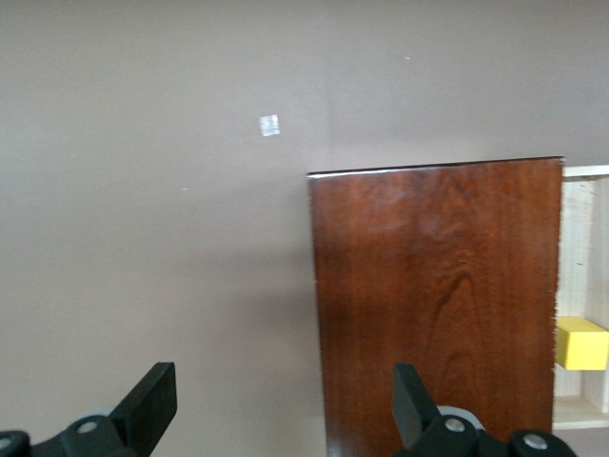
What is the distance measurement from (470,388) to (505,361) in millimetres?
48

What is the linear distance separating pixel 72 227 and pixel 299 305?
1.277 feet

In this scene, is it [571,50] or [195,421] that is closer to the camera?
[571,50]

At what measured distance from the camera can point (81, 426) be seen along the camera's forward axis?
104mm

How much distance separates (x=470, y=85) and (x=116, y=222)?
1.933 feet

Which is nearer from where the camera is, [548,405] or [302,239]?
[548,405]

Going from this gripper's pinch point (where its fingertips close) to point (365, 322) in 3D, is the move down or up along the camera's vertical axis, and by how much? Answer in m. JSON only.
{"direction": "down", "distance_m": 0.033}

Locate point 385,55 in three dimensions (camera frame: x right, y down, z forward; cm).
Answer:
(11.6, -26.2, 54.3)

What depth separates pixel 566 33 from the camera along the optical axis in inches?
20.97

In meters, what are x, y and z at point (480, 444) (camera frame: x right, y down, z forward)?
(0.047, 0.057, 0.099)

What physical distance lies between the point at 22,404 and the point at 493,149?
90.1 cm

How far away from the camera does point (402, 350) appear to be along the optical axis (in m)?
0.396

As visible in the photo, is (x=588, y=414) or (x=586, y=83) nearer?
(x=588, y=414)

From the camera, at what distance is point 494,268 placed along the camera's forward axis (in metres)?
0.380

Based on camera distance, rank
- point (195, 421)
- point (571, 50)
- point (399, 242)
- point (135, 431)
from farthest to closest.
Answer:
point (195, 421), point (571, 50), point (399, 242), point (135, 431)

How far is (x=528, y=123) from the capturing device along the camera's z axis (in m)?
0.554

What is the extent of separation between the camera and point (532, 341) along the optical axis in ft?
1.287

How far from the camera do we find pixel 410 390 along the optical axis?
0.407 feet

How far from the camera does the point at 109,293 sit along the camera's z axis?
0.611 m

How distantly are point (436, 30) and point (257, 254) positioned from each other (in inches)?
16.95

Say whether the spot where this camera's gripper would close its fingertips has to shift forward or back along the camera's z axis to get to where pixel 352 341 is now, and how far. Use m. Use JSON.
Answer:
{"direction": "forward", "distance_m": 0.232}

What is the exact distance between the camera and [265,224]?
1.926 ft

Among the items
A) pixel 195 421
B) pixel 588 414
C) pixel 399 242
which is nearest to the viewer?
pixel 399 242

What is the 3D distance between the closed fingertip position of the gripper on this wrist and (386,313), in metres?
0.245

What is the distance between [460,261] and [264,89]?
374 mm

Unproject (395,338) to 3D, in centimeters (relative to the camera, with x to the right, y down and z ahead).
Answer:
(9.4, 11.3, 39.4)

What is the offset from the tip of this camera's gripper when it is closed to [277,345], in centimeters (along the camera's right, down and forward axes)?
(-4.0, 12.6, 45.5)
